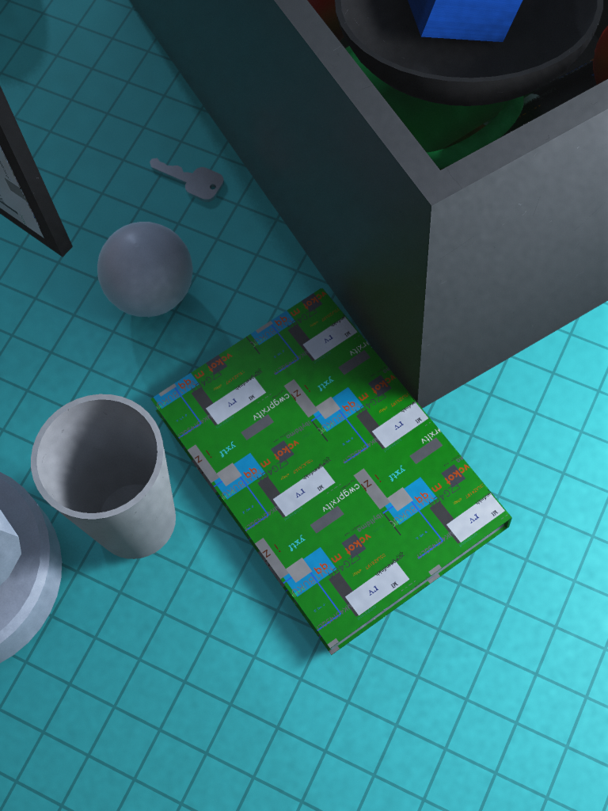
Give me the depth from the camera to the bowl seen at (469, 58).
I'd say 63.1 cm.
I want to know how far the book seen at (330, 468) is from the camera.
67.7 cm, roughly.
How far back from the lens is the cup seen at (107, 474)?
Estimated at 67.5 cm.
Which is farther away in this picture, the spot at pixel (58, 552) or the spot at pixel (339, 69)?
The spot at pixel (58, 552) is further away.
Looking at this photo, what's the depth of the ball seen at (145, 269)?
Somewhere near 69.5 cm.
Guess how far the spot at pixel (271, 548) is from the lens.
Maybe 66.1 cm.
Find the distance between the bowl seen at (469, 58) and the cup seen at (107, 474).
About 29.8 cm apart.
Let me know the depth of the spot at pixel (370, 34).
Approximately 63.2 cm.
